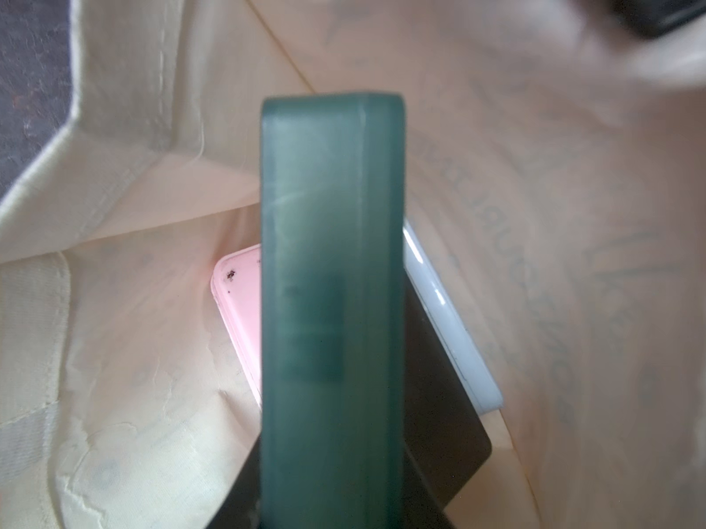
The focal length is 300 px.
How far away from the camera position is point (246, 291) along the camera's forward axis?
22.8 cm

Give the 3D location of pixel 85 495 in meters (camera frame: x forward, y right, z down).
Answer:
(0.162, -0.160, 0.129)

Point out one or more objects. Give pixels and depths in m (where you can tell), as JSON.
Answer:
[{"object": "green pencil case", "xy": [329, 298]}, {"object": "pink box", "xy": [238, 311], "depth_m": 0.222}]

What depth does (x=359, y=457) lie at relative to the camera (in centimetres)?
5.4

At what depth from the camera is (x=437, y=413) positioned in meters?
0.221

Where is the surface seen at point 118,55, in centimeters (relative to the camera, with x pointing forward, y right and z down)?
(6.0, -5.3, -4.4)

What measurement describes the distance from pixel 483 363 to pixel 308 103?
24.1cm

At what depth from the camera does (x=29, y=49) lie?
10.58 inches

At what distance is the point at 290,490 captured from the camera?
0.054 meters

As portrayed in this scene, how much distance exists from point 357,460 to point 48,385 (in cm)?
14.7

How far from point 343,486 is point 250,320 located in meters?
0.187

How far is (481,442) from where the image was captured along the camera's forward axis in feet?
0.753

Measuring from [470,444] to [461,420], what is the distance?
0.017 metres

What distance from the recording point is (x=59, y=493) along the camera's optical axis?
0.152 m

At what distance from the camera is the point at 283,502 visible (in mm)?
54
